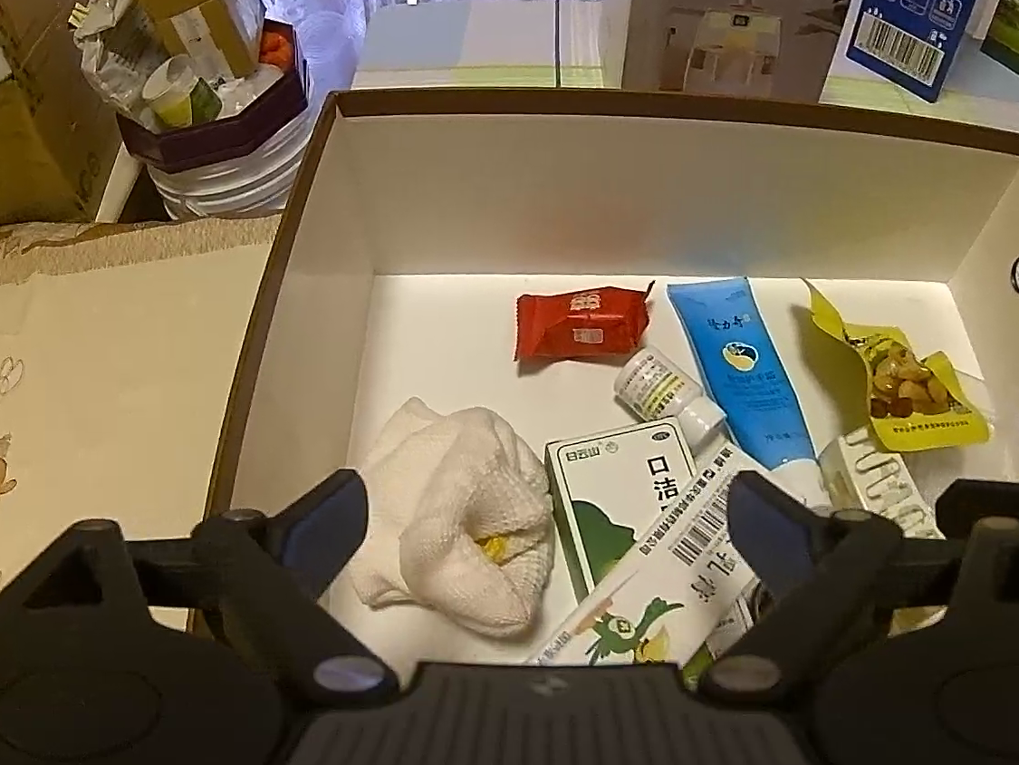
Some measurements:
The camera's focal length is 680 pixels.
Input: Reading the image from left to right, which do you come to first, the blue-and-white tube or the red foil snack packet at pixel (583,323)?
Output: the red foil snack packet
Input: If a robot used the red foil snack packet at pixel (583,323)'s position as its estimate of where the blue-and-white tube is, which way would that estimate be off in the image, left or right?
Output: left
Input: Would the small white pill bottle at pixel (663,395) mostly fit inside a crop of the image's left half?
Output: no
